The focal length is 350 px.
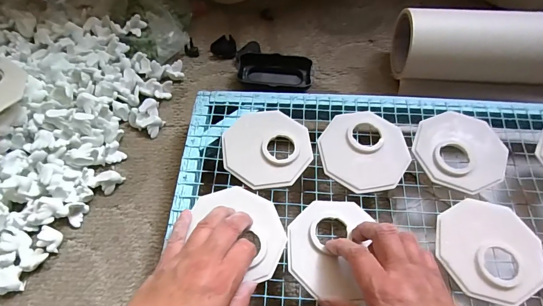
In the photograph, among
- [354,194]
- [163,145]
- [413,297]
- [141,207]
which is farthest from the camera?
[163,145]

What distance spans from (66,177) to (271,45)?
0.361 m

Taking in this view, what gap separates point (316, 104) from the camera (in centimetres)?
44.9

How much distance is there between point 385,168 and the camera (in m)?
0.402

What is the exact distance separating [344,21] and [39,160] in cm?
51.1

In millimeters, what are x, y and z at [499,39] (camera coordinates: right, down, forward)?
(315, -156, 490)

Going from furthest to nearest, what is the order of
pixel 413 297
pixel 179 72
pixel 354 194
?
1. pixel 179 72
2. pixel 354 194
3. pixel 413 297

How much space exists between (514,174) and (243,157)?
12.20 inches

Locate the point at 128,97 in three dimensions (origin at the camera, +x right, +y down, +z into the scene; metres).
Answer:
(-0.205, -0.080, 0.509)

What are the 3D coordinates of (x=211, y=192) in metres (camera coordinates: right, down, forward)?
(-0.066, 0.043, 0.388)

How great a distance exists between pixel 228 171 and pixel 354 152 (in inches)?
5.75

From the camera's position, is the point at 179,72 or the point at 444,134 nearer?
the point at 444,134

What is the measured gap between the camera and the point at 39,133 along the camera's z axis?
0.447m

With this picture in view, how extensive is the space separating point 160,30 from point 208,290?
1.434 ft

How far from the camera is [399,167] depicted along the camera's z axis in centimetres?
40.4

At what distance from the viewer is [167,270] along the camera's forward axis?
285 millimetres

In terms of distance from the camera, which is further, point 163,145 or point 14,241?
point 163,145

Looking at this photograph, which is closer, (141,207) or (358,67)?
(141,207)

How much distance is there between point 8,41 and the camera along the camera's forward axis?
50.7cm

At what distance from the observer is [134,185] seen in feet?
1.484

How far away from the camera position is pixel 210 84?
547 millimetres

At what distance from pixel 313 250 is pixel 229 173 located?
0.124m

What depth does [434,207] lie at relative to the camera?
0.388 meters
